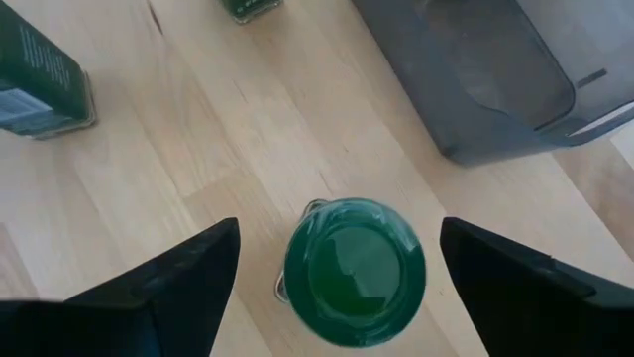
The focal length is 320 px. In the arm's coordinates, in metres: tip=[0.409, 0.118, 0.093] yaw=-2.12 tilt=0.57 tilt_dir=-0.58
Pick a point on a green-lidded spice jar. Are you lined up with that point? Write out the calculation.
Green-lidded spice jar: pixel (47, 104)
Going straight down, the gripper lands at: (347, 233)
Error right in the image ≈ -0.152 m
Error up in the image ≈ 0.068 m
Image right, in the arm's axes = (cos(yaw), sin(yaw)) = (cos(-2.12), sin(-2.12)) = (-0.522, -0.853)
Image up, in the arm's axes = (-sin(yaw), cos(yaw)) = (0.853, -0.522)
Move = error right * image right + error up * image up = -0.152 * (-0.522, -0.853) + 0.068 * (0.853, -0.522) = (0.137, 0.094) m
Target = tip + move = (0.409, 0.118) + (0.137, 0.094) = (0.546, 0.212) m
Length of the move = sqrt(0.137^2 + 0.094^2) = 0.166 m
Lined up (within 0.02 m)? 0.166 >= 0.02, so no
